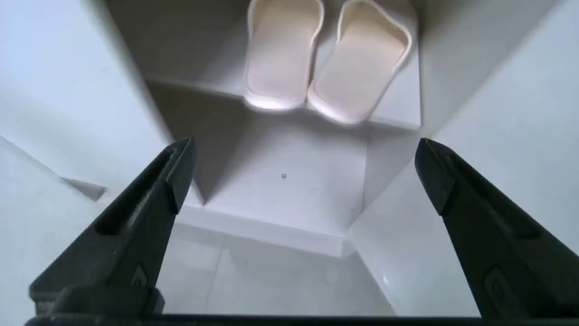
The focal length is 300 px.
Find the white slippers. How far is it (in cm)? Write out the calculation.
Location: (281, 54)
Edge pixels: (247, 52), (312, 55)
Size in pixels = sqrt((312 - 247)**2 + (55 - 52)**2) = 65 px
Real size ~ 7.4 cm
Depth = focal length * real size / size in pixels = 300 * 7.4 / 65 = 34.2 cm
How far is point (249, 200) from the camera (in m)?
0.494
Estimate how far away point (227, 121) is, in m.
0.559
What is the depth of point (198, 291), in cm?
55.9
